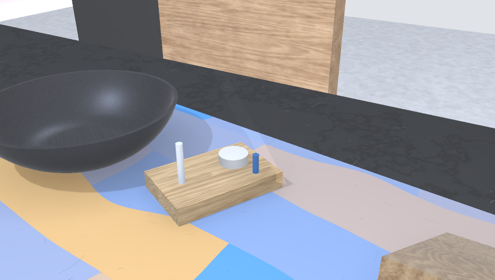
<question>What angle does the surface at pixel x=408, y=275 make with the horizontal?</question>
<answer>Roughly 90°.</answer>
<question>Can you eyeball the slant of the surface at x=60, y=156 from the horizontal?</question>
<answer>Roughly 66°.</answer>
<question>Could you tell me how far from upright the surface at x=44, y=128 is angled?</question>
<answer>Roughly 57°.</answer>
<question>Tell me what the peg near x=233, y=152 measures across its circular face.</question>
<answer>Roughly 2.0 centimetres.</answer>
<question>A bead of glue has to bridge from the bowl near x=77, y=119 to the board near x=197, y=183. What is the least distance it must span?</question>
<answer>Roughly 1.7 centimetres.</answer>
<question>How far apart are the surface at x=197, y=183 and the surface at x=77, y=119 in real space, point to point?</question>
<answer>Roughly 15.8 centimetres.</answer>
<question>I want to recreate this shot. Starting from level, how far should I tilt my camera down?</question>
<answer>Roughly 27°.</answer>
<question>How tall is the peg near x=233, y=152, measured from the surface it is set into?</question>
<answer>Roughly 0.7 centimetres.</answer>
